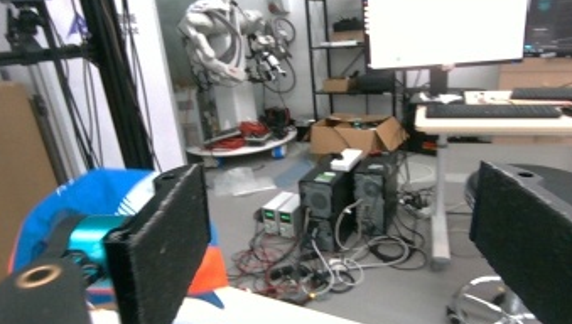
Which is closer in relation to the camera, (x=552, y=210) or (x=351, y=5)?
(x=552, y=210)

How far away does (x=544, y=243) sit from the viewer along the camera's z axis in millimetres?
75

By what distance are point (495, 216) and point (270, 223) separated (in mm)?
1868

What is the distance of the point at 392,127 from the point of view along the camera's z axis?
2.74m

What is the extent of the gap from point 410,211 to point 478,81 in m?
1.30

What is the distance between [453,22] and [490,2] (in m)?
0.14

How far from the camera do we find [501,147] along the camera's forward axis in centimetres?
166.8

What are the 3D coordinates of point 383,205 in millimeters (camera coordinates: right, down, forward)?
(474, 208, 1752)

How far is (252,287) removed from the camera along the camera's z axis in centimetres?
157.7

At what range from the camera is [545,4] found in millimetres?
1377

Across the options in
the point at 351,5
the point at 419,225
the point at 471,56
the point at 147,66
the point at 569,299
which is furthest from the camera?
the point at 351,5

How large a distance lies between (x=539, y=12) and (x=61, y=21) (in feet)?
7.00

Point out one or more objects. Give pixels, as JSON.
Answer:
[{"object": "cap", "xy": [113, 203]}]

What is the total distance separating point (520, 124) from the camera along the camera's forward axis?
1.18 meters

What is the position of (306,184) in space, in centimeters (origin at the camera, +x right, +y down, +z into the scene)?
(9.3, 10.4, 166.5)

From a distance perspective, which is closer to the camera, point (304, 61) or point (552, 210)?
point (552, 210)

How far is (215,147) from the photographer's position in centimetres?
305.8

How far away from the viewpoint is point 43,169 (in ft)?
6.24
